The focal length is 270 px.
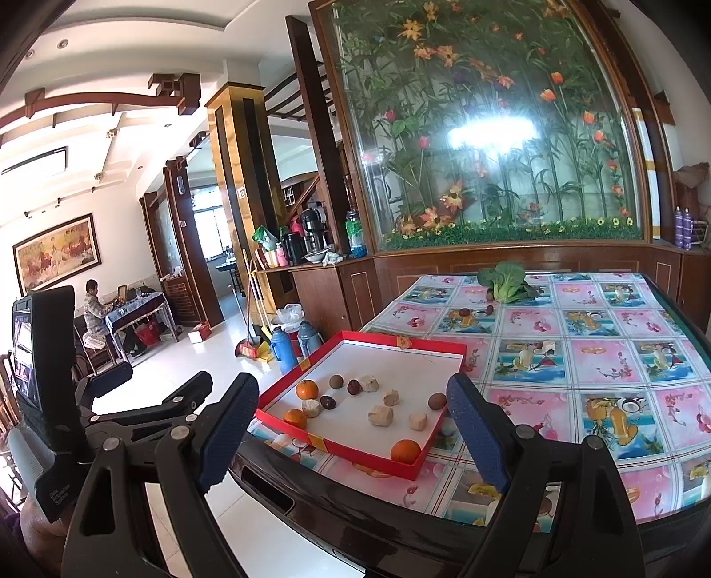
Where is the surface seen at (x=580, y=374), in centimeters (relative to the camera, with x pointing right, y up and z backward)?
(35.3, -11.4, -30.3)

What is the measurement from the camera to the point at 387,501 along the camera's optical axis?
8.91 inches

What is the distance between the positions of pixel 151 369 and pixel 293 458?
10.262ft

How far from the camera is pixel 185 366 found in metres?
2.408

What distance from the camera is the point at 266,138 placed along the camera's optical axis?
214.7cm

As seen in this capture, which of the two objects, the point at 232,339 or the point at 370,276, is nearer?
the point at 370,276

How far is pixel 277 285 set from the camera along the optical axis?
2.323 metres

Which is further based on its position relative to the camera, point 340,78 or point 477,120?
point 340,78

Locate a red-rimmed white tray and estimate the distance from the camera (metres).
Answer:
(402, 346), 0.497 metres

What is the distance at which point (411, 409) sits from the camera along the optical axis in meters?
0.354

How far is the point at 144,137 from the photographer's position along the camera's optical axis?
2.345m

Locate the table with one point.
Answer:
[622,356]

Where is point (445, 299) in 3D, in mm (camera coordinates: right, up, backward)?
(253, 2, -717)

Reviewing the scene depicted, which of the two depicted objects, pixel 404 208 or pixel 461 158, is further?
pixel 404 208

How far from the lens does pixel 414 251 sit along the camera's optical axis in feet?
5.225

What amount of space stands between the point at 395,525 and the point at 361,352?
35.0 cm

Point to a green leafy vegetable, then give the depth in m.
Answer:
[507, 282], 0.592 m

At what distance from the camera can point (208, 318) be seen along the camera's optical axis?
3.487 meters

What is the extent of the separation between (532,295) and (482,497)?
518 millimetres

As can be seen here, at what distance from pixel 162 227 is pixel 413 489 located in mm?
5054
